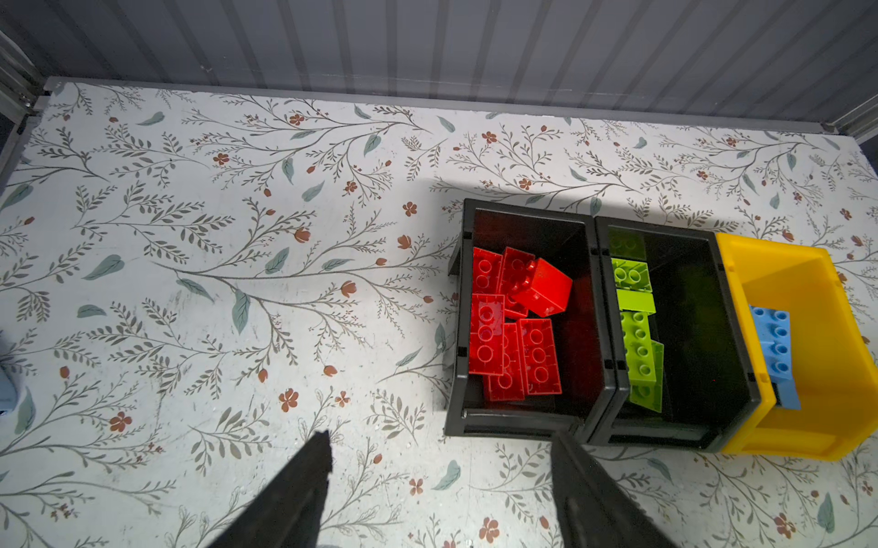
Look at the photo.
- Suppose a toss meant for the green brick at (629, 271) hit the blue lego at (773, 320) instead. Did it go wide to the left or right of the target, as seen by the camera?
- right
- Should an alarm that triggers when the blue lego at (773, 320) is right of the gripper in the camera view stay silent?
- no
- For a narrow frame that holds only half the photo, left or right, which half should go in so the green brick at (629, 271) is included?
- right
